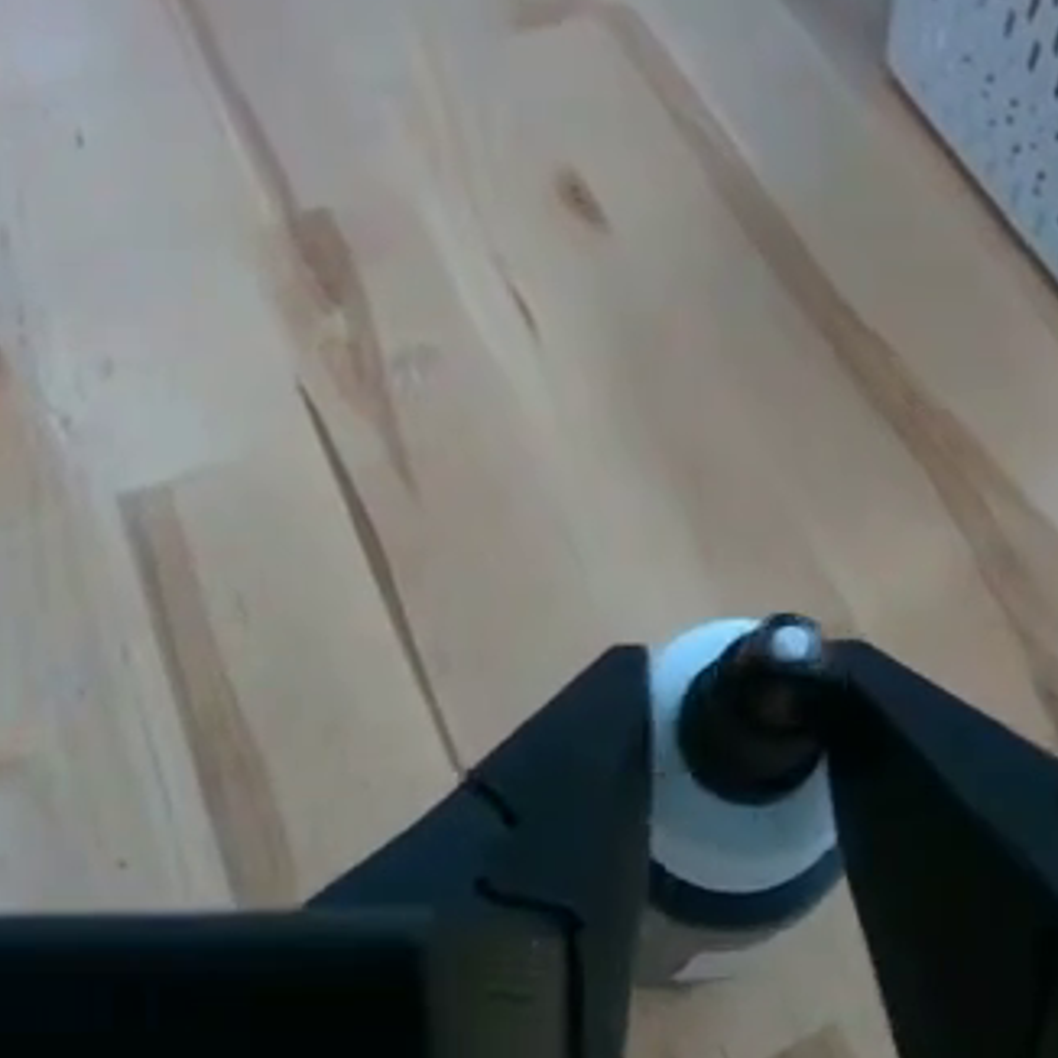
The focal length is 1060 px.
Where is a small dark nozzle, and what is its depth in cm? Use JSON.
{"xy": [748, 709], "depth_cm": 9.5}
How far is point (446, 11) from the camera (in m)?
0.310
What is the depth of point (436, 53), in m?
0.301
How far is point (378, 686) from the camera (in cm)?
20.9
